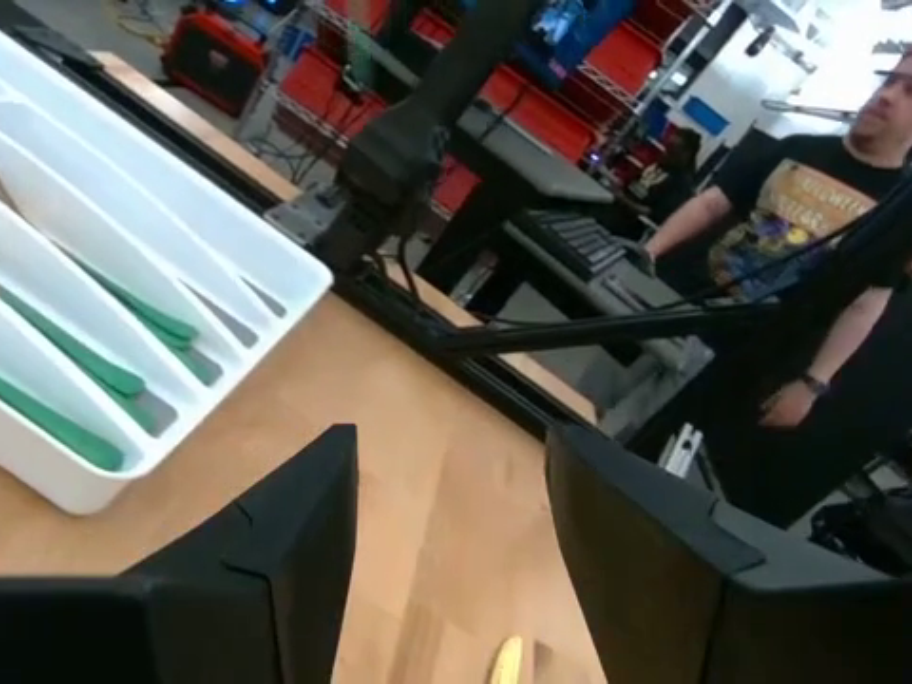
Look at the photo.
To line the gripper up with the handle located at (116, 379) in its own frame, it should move 17 cm left and 8 cm down.
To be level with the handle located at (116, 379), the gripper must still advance 22 cm.
